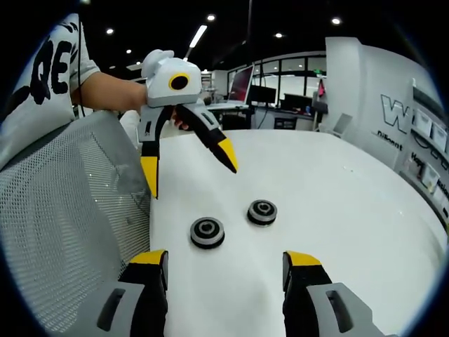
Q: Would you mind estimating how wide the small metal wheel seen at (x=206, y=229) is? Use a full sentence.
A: The true width of the small metal wheel seen at (x=206, y=229) is 4.1 centimeters.
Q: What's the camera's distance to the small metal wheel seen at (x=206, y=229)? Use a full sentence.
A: The small metal wheel seen at (x=206, y=229) lies at roughly 17.3 centimeters from the camera.
